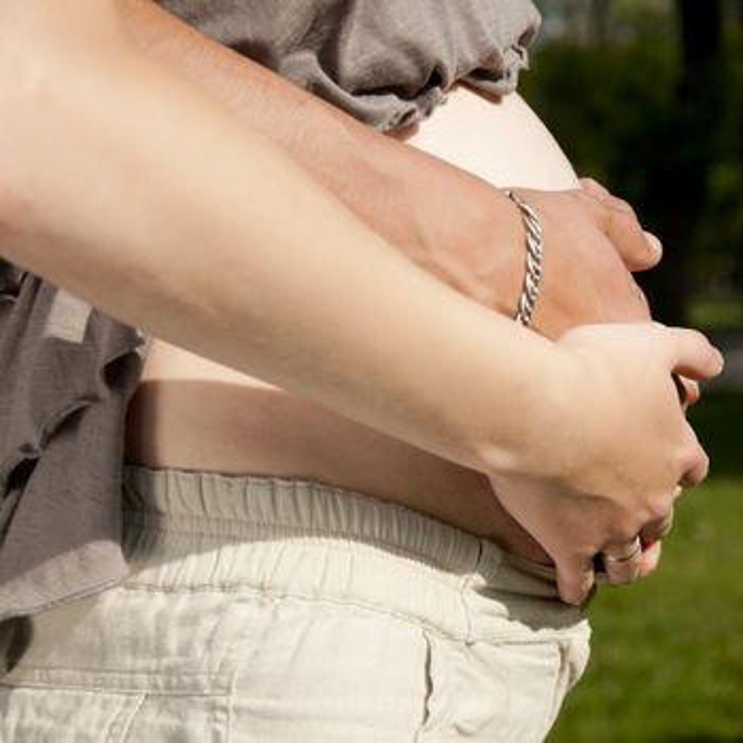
> Judging from the image, how far is the spot at pixel (272, 512) from the silver chain bracelet seen at (529, 260)?
roughly 0.6 feet
> At what distance from the camera does the silver chain bracelet seen at (529, 260) appear?
roughly 4.7 feet
> Work out how far the spot at pixel (327, 523) is from the camera's viewpoint.
roughly 4.7 feet
> depth from camera for the spot at pixel (83, 497)
roughly 4.6 feet
> How much is the distance from the spot at pixel (83, 497) to the spot at pixel (667, 448)?
roughly 0.9 feet
